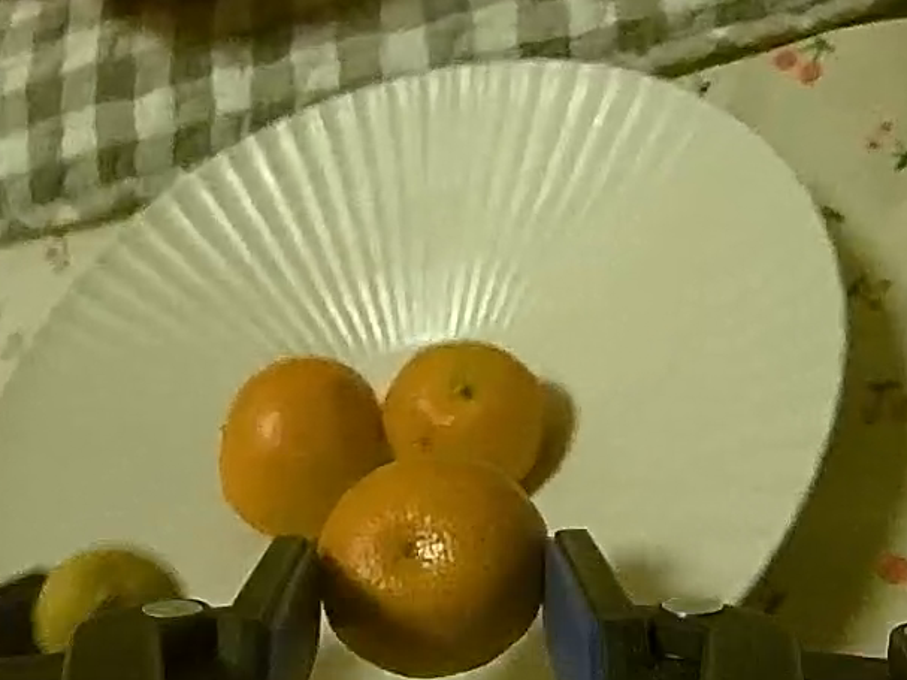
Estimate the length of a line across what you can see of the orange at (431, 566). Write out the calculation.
Real size ~ 2.8 cm
Endpoints: (431, 459), (431, 676)
Size in pixels = 676 - 459 = 217 px
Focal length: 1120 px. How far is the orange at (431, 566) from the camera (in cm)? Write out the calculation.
Distance from the camera = focal length * real size / size in pixels = 1120 * 2.8 / 217 = 14.5 cm
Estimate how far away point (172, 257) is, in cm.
31.0
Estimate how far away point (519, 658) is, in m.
0.200
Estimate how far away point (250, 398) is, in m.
0.248
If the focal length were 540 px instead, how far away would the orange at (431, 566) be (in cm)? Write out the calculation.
Distance from the camera = focal length * real size / size in pixels = 540 * 2.8 / 217 = 7.0 cm
